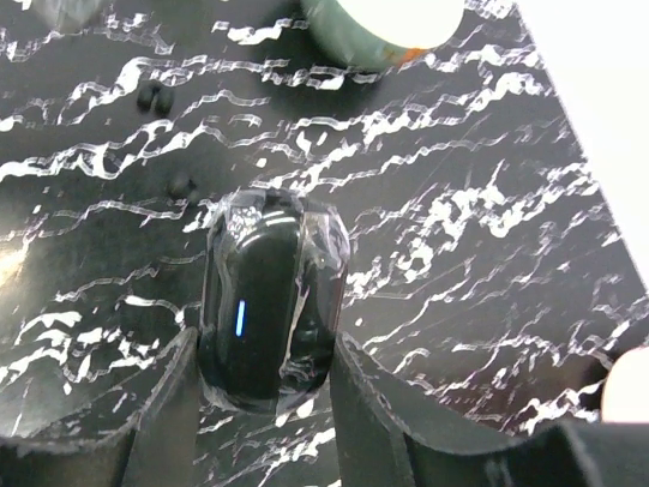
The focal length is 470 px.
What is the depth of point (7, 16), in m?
0.34
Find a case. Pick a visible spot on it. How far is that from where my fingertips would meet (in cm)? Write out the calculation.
Where the fingertips would meet: pixel (265, 339), depth: about 14.9 cm
Case: pixel (264, 299), depth: about 12.3 cm
Forward = object depth - fingertip depth = 12.3 - 14.9 = -2.6 cm
Right of the fingertips: about 0.0 cm
Down from the fingertips: about -1.4 cm
Straight-line distance = sqrt(forward^2 + right^2 + down^2) = sqrt((-2.6)^2 + 0.0^2 + (-1.4)^2) = 3.0 cm
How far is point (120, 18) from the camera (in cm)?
37.2
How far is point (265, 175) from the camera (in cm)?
39.1
